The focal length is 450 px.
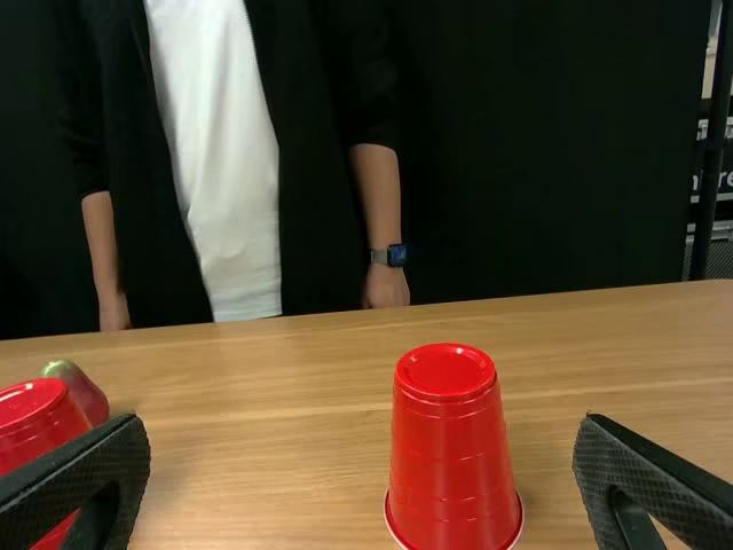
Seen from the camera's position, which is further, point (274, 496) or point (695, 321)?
point (695, 321)

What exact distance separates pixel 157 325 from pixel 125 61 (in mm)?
391

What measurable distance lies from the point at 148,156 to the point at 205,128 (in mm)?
97

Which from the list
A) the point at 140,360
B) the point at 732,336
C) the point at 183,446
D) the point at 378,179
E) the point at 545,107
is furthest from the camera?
the point at 545,107

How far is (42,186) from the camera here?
2.606 feet

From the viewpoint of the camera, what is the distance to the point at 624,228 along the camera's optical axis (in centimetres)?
79.8

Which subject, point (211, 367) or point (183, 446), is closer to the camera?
point (183, 446)

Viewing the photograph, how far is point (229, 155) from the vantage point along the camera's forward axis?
0.62 metres

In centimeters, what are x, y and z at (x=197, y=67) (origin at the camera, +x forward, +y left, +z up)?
(58.8, 21.5, 28.0)

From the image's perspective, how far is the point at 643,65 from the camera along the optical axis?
0.72 metres

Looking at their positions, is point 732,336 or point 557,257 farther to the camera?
point 557,257

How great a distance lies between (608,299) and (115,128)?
71.7 cm

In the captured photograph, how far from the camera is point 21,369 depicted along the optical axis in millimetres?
593

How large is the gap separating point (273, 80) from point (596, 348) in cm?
51.6

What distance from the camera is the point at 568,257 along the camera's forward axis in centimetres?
81.3

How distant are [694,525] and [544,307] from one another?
1.844 feet

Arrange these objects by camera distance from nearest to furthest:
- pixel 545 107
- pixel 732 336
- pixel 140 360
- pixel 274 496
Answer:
pixel 274 496 < pixel 732 336 < pixel 140 360 < pixel 545 107

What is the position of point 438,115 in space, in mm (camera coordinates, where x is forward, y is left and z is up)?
(745, -133, 272)

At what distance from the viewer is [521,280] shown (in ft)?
2.71

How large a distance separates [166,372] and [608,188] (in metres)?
0.77

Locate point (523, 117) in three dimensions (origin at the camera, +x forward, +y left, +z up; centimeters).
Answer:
(74.4, -27.7, 26.9)

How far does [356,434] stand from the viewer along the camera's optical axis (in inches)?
15.58

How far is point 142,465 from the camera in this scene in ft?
0.31
